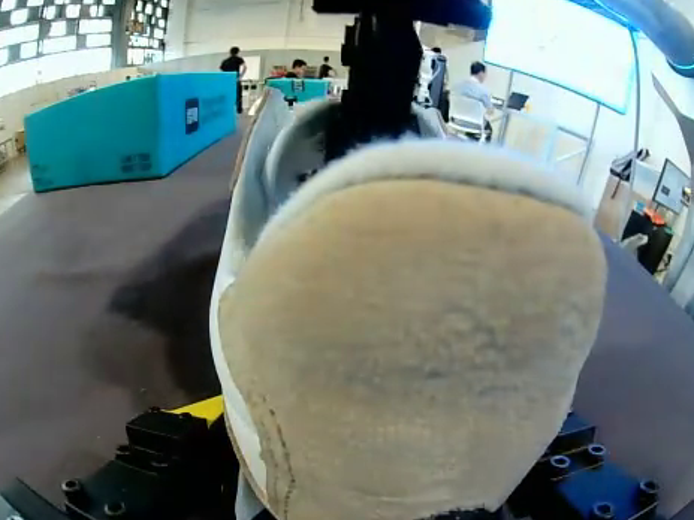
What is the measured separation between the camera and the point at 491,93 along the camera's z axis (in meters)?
3.25

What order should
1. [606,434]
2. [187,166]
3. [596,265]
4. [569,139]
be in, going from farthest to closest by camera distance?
[569,139] > [187,166] > [606,434] > [596,265]

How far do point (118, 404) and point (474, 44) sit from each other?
524.8 centimetres

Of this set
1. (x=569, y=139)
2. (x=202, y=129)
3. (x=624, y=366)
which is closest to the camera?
(x=624, y=366)

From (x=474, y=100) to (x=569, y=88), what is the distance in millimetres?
1867

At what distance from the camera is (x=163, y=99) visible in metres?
0.32

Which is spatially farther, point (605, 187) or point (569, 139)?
point (569, 139)

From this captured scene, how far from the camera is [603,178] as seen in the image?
2.36m

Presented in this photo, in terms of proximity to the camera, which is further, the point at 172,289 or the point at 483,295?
the point at 172,289

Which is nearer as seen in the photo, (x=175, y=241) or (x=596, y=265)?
(x=596, y=265)

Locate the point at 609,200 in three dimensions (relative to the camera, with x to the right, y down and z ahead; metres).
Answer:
(2.424, -0.595, 2.159)

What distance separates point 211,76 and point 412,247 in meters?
0.58

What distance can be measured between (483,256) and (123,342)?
0.18m

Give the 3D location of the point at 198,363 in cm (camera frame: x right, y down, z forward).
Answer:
(-7.4, 5.0, 13.7)

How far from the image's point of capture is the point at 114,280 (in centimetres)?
18.0

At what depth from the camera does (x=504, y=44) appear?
1.44 m

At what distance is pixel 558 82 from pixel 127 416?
2.26 m

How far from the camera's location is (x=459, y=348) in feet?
0.14

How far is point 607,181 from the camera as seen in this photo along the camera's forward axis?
2.19 metres

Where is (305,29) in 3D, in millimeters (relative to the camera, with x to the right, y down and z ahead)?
(-730, -3855, 4214)

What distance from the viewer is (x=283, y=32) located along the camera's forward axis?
4228 millimetres

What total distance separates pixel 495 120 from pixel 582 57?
6.959ft

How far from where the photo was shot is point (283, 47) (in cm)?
437.5
